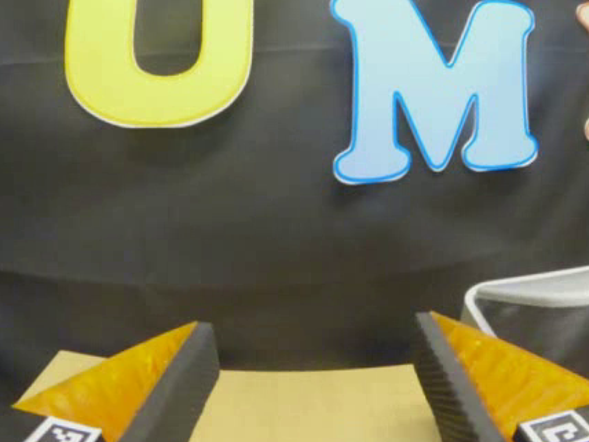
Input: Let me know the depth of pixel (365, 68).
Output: 63.5 cm.
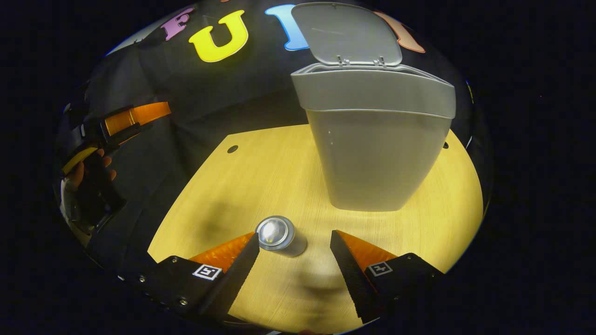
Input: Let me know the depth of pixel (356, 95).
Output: 10.5 cm.
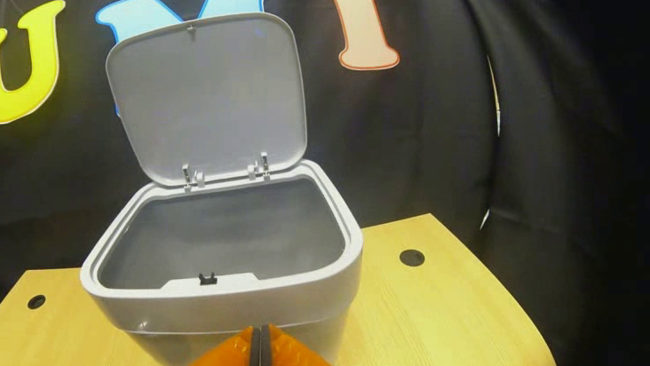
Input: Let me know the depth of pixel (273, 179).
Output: 31.0 cm.
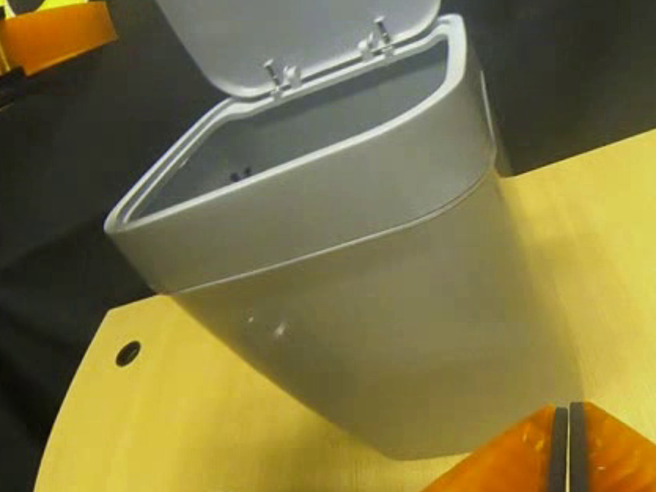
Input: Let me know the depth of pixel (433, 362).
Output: 26.8 cm.
